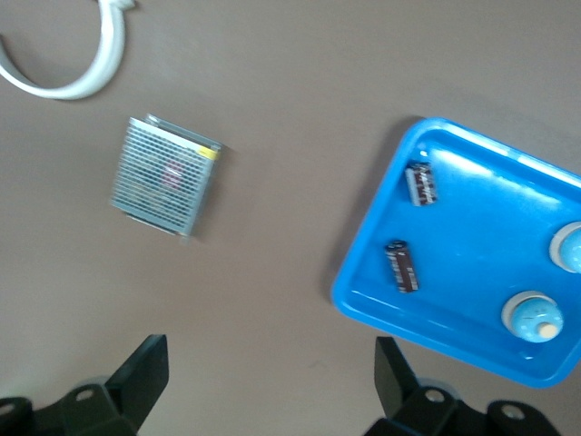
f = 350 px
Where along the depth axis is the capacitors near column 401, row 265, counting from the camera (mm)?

roughly 429 millimeters

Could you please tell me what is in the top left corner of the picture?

It is a white, curved, hook-like object that is partly cut off by the edge of the picture.

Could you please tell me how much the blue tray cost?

I'm sorry, but the photo doesn't show what the tray cost, so I can't tell.

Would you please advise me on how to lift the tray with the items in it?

Please grip it firmly by its rim and keep it level so that the loose items inside don't roll or spill out.

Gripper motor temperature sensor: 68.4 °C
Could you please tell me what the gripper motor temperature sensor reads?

The gripper motor temperature sensor reads 68.4 °C.

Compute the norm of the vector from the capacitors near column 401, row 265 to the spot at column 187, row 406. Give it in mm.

roughly 394 millimeters

